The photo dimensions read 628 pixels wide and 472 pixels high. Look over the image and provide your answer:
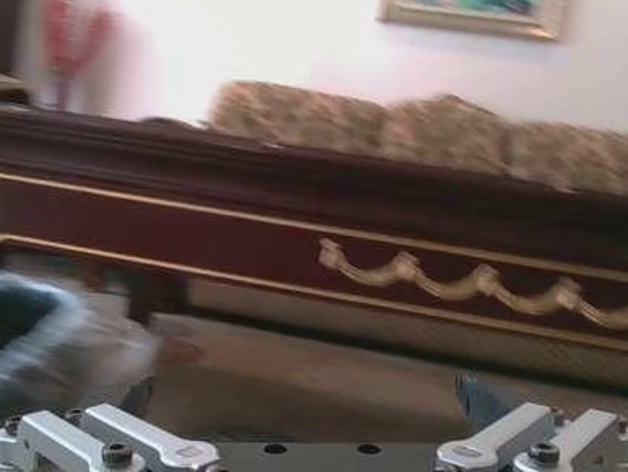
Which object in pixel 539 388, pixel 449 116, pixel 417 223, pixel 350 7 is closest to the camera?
pixel 417 223

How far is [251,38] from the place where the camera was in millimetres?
3066

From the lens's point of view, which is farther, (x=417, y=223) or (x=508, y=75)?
(x=508, y=75)

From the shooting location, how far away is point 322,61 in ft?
9.95

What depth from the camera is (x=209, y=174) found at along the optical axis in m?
0.91

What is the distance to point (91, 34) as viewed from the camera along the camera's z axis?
3060mm

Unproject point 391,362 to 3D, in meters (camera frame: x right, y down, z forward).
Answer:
(0.237, 0.394, 1.997)

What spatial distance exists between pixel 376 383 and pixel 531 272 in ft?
2.98

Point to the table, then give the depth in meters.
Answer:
[479,285], 0.893 meters

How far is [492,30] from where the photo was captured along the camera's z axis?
2.96 m

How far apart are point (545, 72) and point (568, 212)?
229.4cm

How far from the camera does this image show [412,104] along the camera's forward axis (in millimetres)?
2784

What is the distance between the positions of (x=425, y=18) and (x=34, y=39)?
77.16 inches

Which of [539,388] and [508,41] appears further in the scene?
[508,41]

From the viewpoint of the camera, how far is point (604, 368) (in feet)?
6.59

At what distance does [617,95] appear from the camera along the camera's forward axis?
9.475 ft

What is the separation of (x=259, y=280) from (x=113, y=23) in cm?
265.1

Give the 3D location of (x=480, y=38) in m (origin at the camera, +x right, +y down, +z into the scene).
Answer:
(0.757, -0.903, 2.961)
